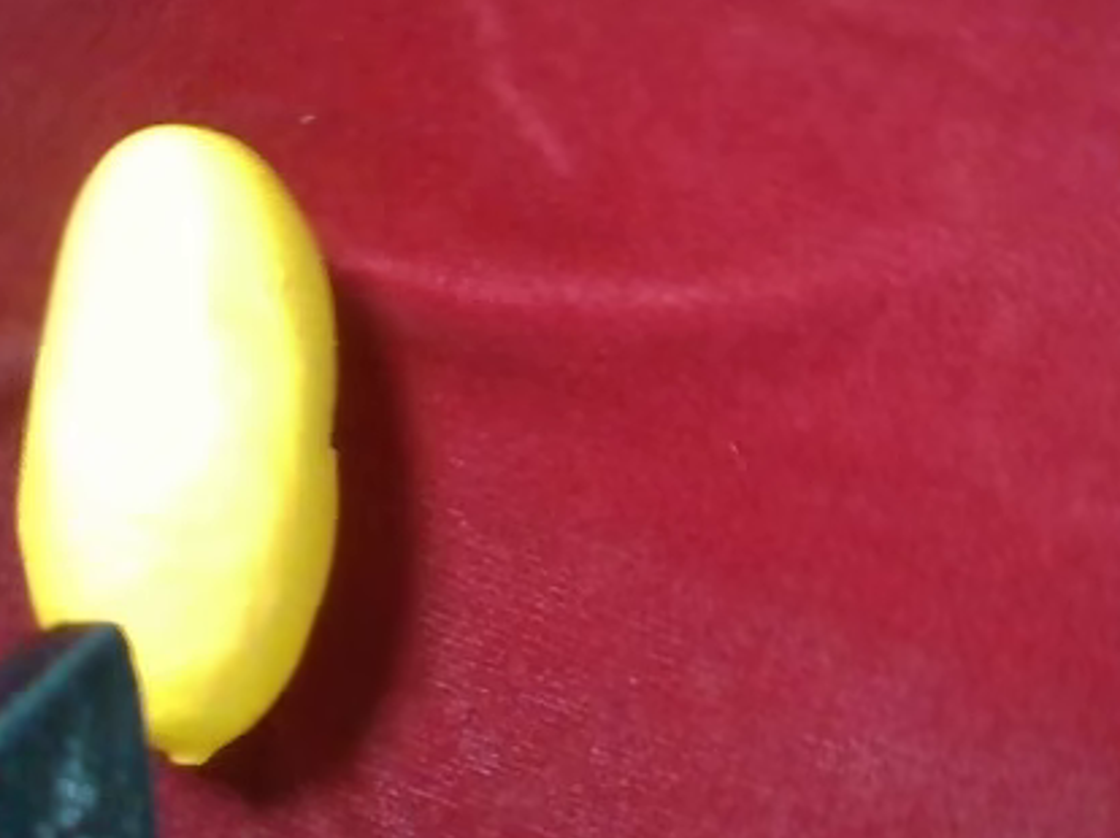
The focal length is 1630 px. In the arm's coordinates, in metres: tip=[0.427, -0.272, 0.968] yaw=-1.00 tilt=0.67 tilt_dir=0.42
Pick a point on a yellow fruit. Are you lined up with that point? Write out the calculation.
Yellow fruit: at (185, 425)
Where the gripper would land if lowered straight down: (609, 751)
Offset right in the image ≈ -0.081 m
Offset up in the image ≈ 0.058 m
Image right, in the arm's axes = (cos(yaw), sin(yaw)) = (cos(-1.00), sin(-1.00)) = (0.540, -0.841)
Image up, in the arm's axes = (-sin(yaw), cos(yaw)) = (0.841, 0.540)
Move = offset right · image right + offset up · image up = -0.081 · (0.540, -0.841) + 0.058 · (0.841, 0.540) = (0.005, 0.099) m
New position = tip + move = (0.427, -0.272) + (0.005, 0.099) = (0.432, -0.173) m
Distance to move = √(0.005² + 0.099²) = 0.099 m
Lined up (within 0.02 m)? 0.099 ≥ 0.02, so no
